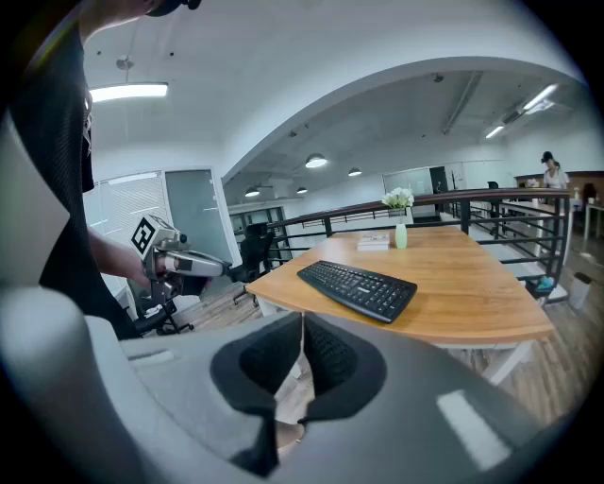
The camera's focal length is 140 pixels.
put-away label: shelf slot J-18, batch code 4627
The spot at pixel (399, 326) or the spot at pixel (248, 276), which one's closer?
Answer:
the spot at pixel (399, 326)
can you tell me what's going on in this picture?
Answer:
a gripper's dark-lined jaws point toward a wooden table with a black keyboard, a vase of white flowers and a small stack that looks like books, in an office-like room with a person standing at the left holding a device.
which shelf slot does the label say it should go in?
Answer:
slot J-18
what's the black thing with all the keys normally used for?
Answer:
it's used for typing text and commands into a computer.
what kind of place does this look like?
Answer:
it looks like an indoor office with white walls, ceiling lights and a dark railing.
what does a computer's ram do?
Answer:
it temporarily holds the data and programs the computer is using so they can be reached quickly.
